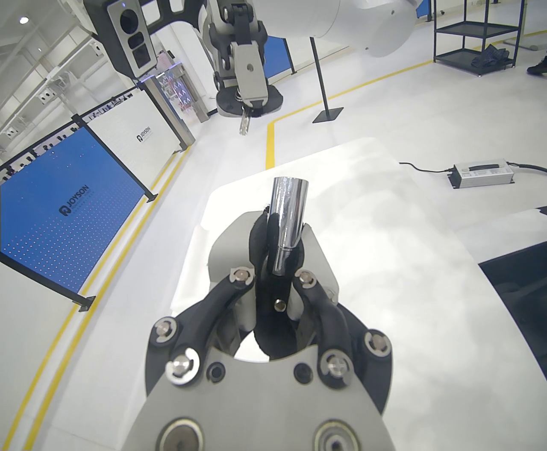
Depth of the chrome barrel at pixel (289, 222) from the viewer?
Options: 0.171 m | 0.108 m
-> 0.108 m
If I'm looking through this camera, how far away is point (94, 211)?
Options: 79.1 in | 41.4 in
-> 79.1 in
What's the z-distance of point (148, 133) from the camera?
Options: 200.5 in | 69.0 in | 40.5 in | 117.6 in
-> 117.6 in
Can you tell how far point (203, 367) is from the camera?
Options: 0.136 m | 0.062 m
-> 0.062 m
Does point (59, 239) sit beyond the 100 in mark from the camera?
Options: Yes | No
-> No
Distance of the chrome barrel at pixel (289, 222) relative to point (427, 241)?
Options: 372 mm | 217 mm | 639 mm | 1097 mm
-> 372 mm
